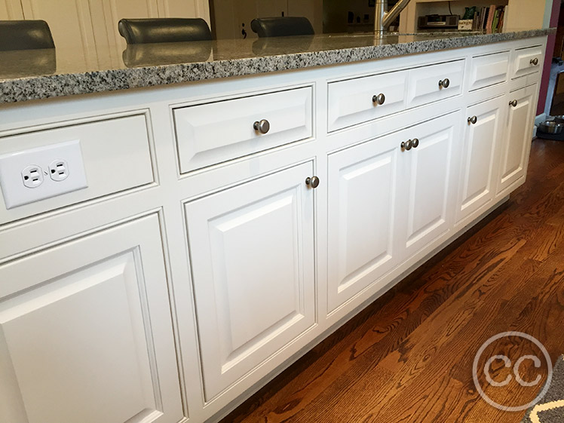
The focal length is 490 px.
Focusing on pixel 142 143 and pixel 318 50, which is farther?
pixel 318 50

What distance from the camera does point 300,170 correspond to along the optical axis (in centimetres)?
114

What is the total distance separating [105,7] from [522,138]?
2.44 metres

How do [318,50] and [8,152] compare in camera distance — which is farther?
[318,50]

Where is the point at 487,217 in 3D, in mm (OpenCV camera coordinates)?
(1031, 30, 2459)

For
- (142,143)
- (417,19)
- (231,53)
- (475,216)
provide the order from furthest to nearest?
(417,19)
(475,216)
(231,53)
(142,143)

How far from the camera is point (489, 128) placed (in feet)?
6.67

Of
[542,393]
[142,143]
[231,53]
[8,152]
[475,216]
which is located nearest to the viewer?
[8,152]

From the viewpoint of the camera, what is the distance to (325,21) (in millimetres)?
5613

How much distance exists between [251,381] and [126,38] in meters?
1.33

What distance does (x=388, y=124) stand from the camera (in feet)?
4.59

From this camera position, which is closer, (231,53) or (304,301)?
(231,53)

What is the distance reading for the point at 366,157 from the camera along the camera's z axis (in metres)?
1.35

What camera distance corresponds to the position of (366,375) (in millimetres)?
1372

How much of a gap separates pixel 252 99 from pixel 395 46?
53 centimetres

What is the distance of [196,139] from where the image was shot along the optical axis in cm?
90

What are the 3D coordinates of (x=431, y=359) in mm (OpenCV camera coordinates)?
(436, 431, 1429)

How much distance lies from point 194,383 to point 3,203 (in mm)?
559

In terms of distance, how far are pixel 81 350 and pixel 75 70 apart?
0.45 m

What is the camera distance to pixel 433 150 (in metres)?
1.67

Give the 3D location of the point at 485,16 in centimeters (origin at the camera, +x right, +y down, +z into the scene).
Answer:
(157, -151, 380)

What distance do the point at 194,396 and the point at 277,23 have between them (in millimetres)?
1768

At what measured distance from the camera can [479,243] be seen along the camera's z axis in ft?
7.16
